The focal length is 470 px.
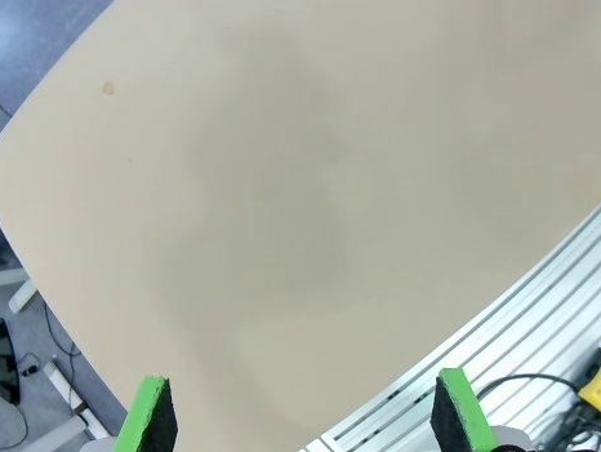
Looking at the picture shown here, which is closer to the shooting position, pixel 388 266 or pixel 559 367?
pixel 388 266

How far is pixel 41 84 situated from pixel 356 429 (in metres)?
0.676

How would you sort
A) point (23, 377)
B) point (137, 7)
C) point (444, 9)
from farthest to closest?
point (23, 377)
point (137, 7)
point (444, 9)

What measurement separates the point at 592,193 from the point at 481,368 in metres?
0.296

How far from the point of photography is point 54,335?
157.5 cm

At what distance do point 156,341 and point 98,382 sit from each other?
1232 millimetres

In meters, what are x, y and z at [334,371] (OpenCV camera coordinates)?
(0.038, 0.162, 0.507)

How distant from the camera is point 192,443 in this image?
1.757 feet

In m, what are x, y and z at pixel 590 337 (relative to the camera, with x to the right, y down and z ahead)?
(0.429, 0.159, 0.588)

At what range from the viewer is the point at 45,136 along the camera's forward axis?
1.865 ft

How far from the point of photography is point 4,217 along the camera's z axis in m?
0.581

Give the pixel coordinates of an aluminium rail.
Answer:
(564,313)

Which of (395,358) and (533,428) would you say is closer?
(395,358)

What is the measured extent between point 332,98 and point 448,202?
6.68 inches

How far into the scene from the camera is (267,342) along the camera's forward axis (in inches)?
20.46

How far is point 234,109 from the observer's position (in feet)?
1.722

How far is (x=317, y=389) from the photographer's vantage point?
510 mm

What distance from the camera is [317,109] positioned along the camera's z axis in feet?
1.674
